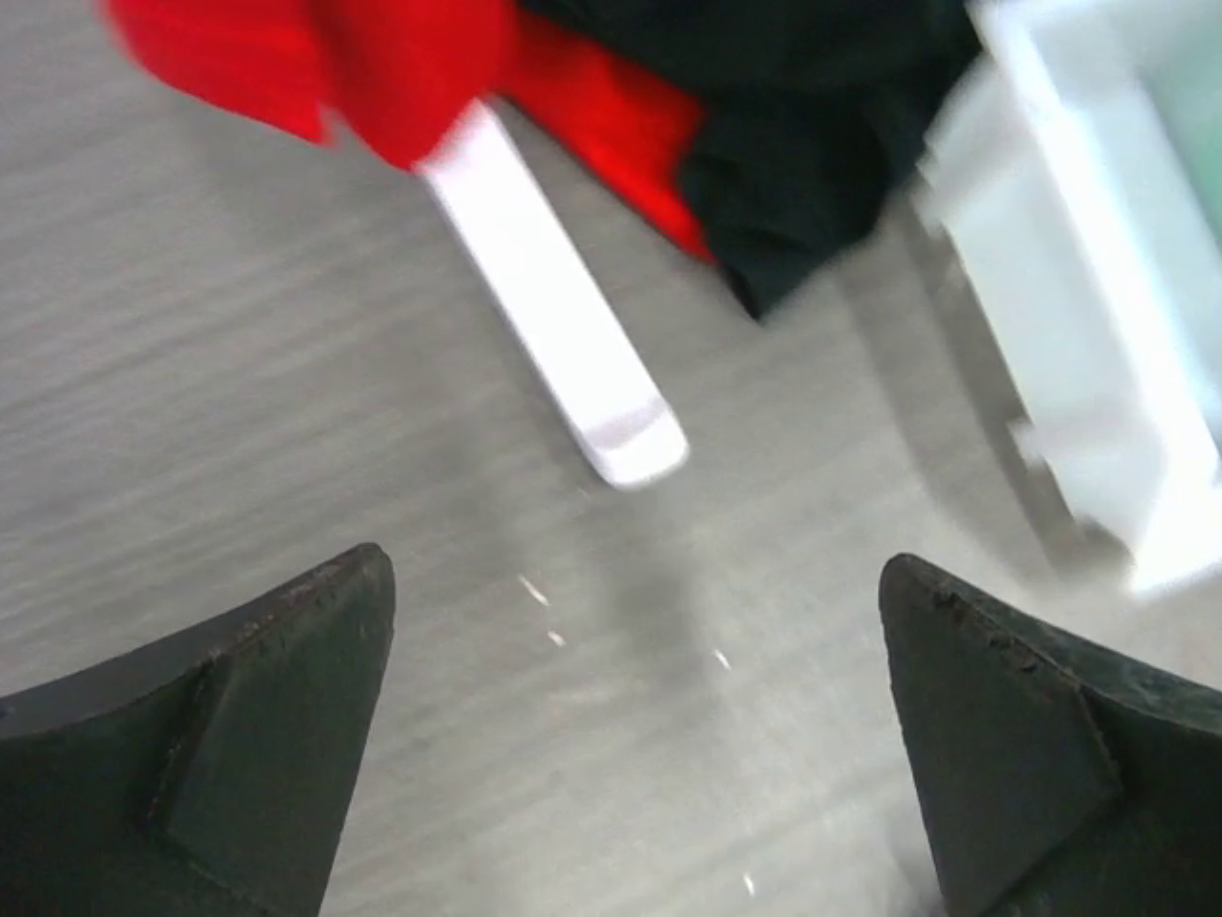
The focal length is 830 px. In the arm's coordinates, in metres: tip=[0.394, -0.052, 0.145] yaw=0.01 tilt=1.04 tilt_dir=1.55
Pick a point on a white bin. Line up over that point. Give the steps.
White bin: at (1184, 430)
Where the gripper would land: (612, 580)
Gap right in the image ≈ 0.149 m
Gap up in the image ≈ 0.039 m
Image right, in the arm's axes = (cos(yaw), sin(yaw)) = (cos(0.01), sin(0.01)) = (1.000, 0.010)
Image up, in the arm's axes = (-sin(yaw), cos(yaw)) = (-0.010, 1.000)
Move = gap right * image right + gap up * image up = 0.149 * (1.000, 0.010) + 0.039 * (-0.010, 1.000) = (0.149, 0.040) m
Target = tip + move = (0.394, -0.052) + (0.149, 0.040) = (0.543, -0.012) m
Distance to move = sqrt(0.149^2 + 0.040^2) = 0.154 m
Already lined up (within 0.02 m)? 0.154 >= 0.02, so no
